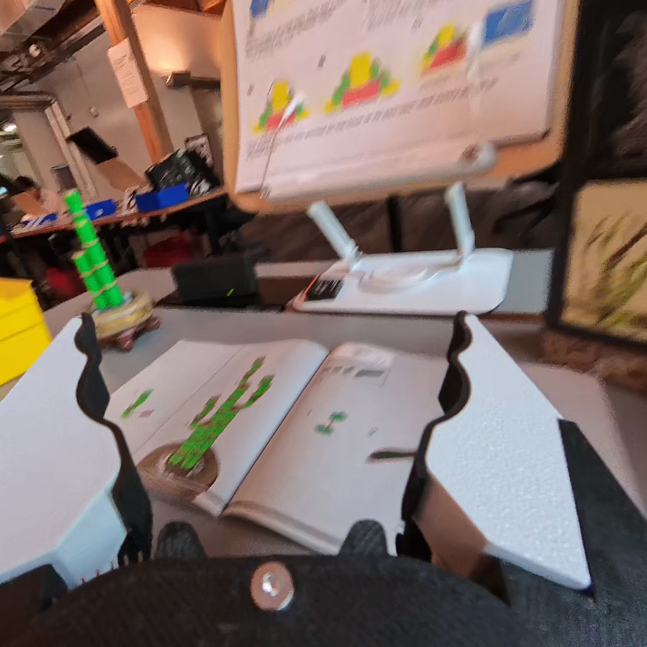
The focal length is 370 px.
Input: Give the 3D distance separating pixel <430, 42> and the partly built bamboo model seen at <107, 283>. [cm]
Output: 40.0 cm.
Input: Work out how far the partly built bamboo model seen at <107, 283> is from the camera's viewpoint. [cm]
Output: 41.4 cm.
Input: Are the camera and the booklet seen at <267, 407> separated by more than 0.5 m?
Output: No.
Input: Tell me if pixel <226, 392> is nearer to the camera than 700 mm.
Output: Yes.
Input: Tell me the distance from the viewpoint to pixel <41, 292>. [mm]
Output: 2745 mm.
